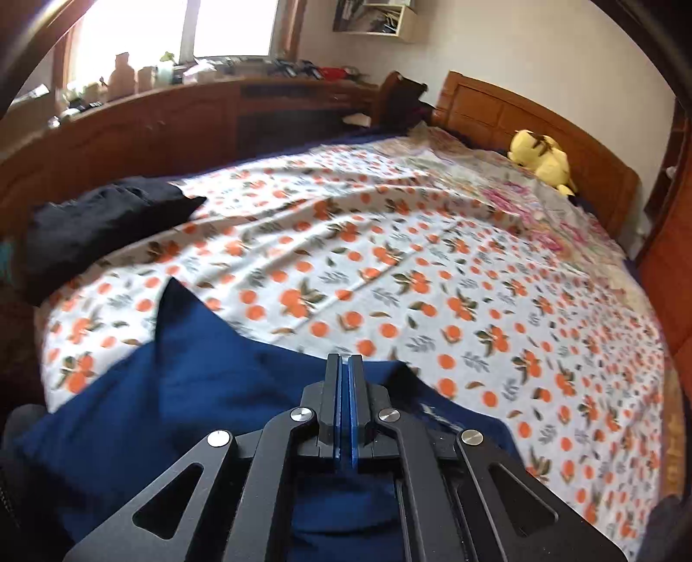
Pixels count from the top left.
estimated 3D distance, the spot at pixel (323, 310) to the spot at pixel (334, 190): 32.1 cm.
viewer distance to the spot at pixel (334, 190): 52.9 cm.
estimated depth of the spot at pixel (533, 460): 20.1 cm.
farther from camera (the spot at pixel (322, 248) vs the spot at pixel (323, 310)): The spot at pixel (322, 248).
farther object (the spot at pixel (305, 318) | the spot at pixel (250, 137)): The spot at pixel (250, 137).
